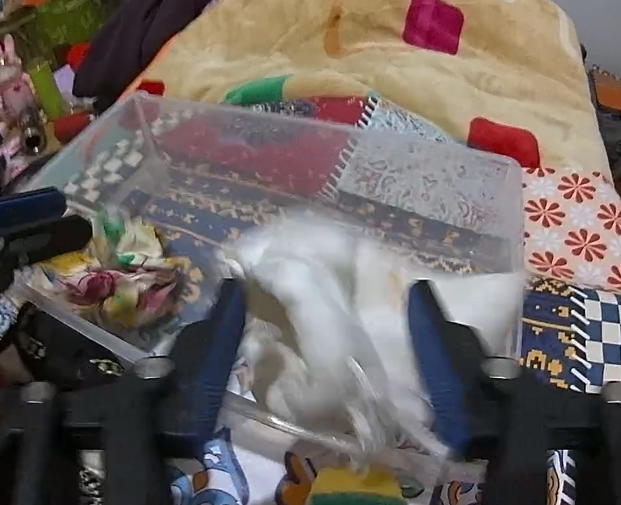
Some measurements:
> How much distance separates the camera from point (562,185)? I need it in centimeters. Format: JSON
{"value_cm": 34}
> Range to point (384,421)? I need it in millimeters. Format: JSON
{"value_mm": 112}
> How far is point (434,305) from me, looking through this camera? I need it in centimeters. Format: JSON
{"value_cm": 10}
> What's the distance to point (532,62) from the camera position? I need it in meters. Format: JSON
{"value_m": 0.47}
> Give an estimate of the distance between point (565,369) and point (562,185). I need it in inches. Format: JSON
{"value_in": 9}
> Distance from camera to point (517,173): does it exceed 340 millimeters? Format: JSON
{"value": false}
